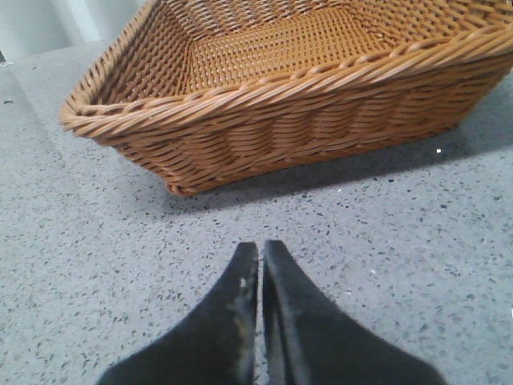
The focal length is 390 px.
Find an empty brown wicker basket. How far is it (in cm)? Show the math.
Location: (264, 120)
Opposite edges: (67, 98), (481, 98)
Size in pixels = 481 - 67 = 414 px
Physical size ≈ 20.7 cm
Depth = focal length × physical size / size in pixels = 390 × 20.7 / 414 = 19.5 cm
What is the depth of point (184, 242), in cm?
19.4
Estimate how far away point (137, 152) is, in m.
0.20
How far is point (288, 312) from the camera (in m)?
0.07
